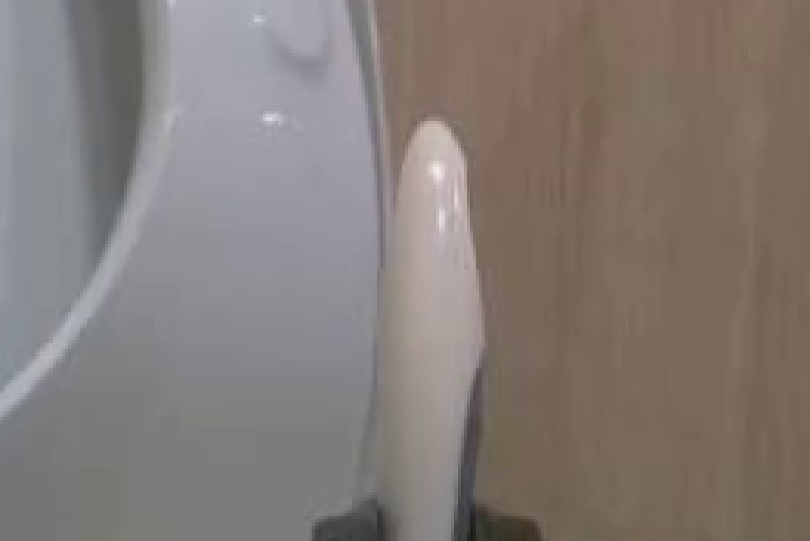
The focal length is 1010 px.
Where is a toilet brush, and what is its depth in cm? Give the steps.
Position in the image: (428, 375)
Opposite edges: (379, 390), (484, 396)
Span in pixels = sqrt((484 - 379)^2 + (396 - 390)^2) = 105 px
Actual span ≈ 2.1 cm
Depth = focal length * actual span / span in pixels = 1010 * 2.1 / 105 = 20.2 cm
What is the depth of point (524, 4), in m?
0.705
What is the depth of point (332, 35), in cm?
33.6
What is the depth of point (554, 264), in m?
0.658
